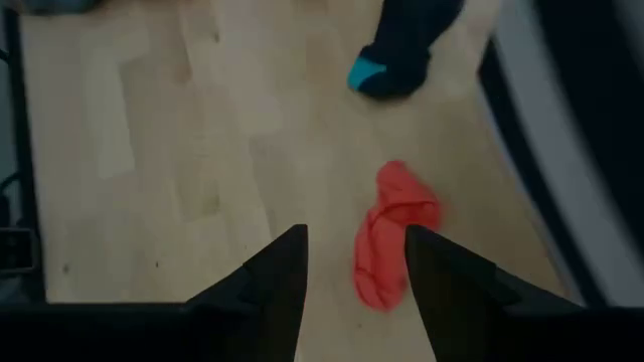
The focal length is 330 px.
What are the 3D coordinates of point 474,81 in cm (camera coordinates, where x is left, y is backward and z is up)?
(-15.3, -33.4, 10.4)

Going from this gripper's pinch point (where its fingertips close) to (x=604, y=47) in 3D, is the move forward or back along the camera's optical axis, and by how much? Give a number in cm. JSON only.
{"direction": "forward", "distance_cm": 5.4}

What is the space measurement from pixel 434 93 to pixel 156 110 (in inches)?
11.98

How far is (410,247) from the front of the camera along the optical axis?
0.101 m

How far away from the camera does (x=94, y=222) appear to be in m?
0.345

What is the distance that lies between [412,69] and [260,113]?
16.4cm

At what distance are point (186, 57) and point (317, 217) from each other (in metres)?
0.241

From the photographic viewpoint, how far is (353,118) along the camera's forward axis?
0.339m

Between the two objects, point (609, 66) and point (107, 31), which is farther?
point (107, 31)

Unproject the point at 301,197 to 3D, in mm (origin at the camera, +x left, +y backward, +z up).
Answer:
(25, -327, -15)

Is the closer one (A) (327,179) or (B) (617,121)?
(B) (617,121)

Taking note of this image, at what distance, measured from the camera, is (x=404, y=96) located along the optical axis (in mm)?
338

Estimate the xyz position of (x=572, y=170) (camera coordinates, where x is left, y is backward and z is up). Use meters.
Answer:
(-0.165, -0.216, 0.008)

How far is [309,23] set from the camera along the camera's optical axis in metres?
0.367

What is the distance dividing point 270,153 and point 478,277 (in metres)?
0.290

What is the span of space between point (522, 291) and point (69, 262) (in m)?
0.418

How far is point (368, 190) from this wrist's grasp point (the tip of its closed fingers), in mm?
215

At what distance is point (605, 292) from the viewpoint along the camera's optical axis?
0.229m

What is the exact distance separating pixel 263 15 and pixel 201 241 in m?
0.263

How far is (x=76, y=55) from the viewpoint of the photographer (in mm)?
391

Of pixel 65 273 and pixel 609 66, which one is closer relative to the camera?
pixel 609 66

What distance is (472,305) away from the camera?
0.066m

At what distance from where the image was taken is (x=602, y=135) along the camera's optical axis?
0.181m

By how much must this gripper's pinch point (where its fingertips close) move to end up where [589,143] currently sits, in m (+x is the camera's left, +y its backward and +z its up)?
(-0.147, -0.084, 0.042)

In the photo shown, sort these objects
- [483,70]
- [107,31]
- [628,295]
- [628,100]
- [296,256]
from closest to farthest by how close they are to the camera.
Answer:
[296,256] < [628,100] < [628,295] < [483,70] < [107,31]

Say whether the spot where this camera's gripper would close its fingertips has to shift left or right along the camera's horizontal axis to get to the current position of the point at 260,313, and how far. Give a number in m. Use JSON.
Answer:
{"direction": "left", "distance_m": 0.022}

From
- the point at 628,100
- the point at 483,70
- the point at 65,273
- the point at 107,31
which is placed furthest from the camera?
the point at 107,31
